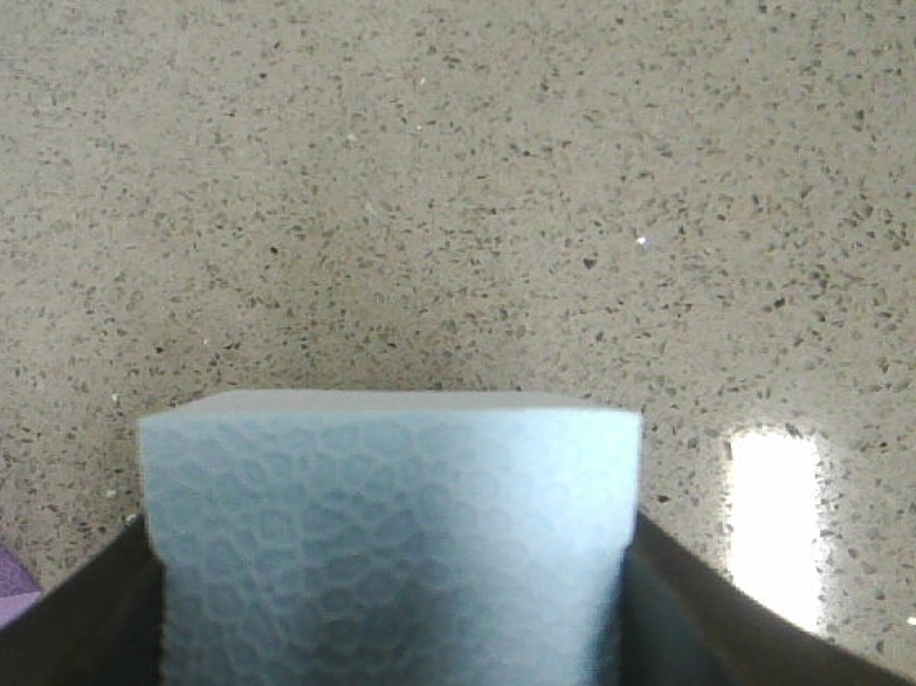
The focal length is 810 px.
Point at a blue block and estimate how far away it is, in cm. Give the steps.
Pixel: (395, 562)
Endpoints: (166, 592), (617, 592)
Span in pixels = 617 − 166 = 451 px
Physical span ≈ 5.3 cm
Distance = focal length × physical span ÷ span in pixels = 810 × 5.3 ÷ 451 = 9.5 cm
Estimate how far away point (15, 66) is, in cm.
27.7
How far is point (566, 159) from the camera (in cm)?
23.7
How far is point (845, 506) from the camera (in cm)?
20.6
